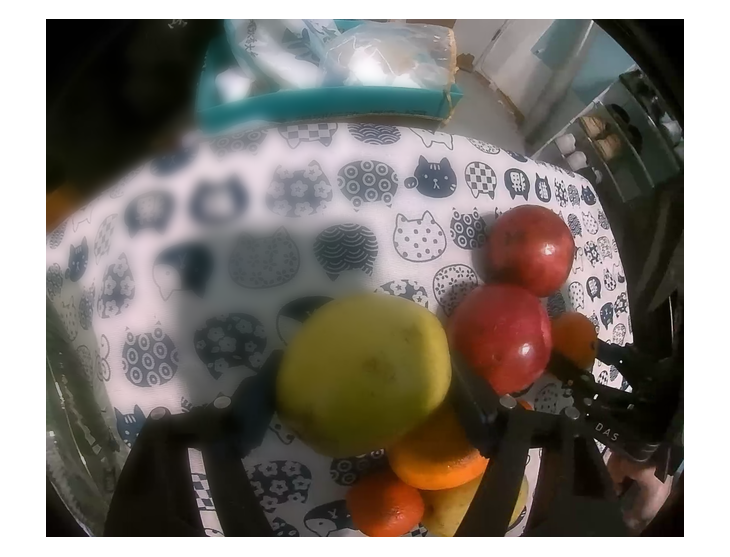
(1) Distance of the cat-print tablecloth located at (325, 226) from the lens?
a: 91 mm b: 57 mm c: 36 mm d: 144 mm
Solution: d
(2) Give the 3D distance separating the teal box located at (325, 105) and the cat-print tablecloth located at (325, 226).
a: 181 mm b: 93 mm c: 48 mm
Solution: a
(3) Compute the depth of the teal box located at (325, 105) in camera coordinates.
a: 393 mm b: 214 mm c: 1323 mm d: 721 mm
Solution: b
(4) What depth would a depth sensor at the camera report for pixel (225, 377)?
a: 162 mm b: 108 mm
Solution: b
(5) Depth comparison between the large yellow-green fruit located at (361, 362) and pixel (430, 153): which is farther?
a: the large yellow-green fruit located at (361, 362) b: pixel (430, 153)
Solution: b
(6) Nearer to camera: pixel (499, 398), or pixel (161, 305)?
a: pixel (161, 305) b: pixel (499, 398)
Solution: b
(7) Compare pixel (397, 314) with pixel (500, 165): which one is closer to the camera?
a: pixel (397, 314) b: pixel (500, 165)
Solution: a
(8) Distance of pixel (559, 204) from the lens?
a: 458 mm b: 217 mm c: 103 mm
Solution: b
